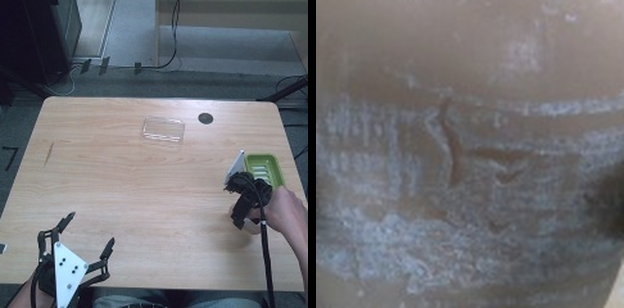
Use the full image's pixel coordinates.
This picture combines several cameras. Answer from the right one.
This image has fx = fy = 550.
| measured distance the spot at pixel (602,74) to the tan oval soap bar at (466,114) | 20 millimeters |
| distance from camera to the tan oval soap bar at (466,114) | 73 millimeters |
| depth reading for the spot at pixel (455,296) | 84 millimeters |
